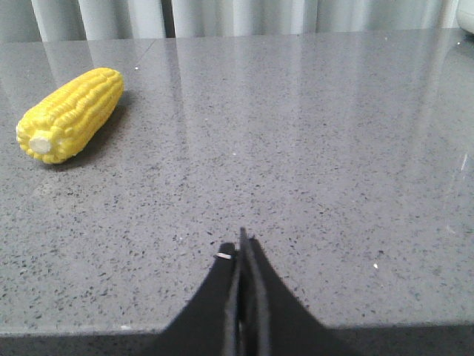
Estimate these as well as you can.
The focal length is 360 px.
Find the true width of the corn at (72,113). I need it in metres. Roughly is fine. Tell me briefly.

The real-world width of the corn at (72,113) is close to 0.05 metres.

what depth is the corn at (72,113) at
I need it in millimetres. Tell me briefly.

The camera is separated from the corn at (72,113) by 288 millimetres.

